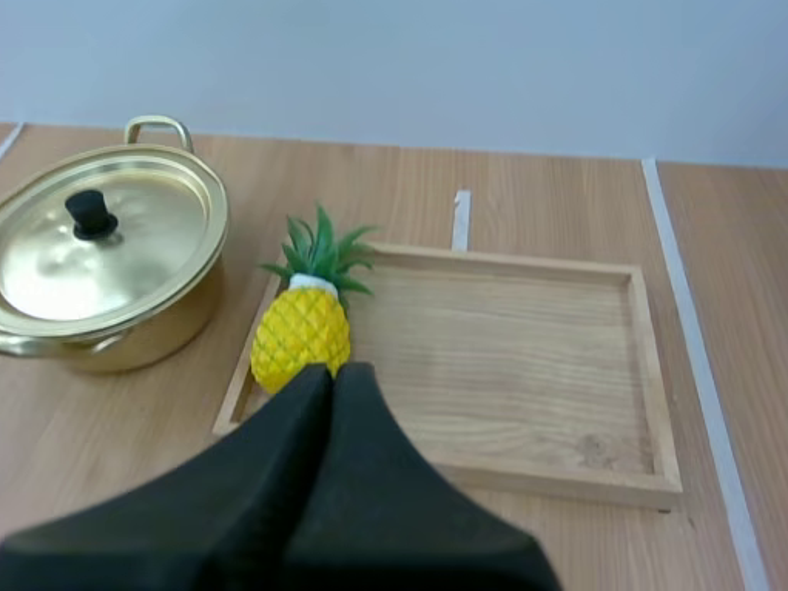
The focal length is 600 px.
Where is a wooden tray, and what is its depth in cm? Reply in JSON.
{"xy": [517, 366], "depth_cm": 33.9}
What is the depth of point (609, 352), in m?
0.343
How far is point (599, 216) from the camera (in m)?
0.414
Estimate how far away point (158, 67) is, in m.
0.555
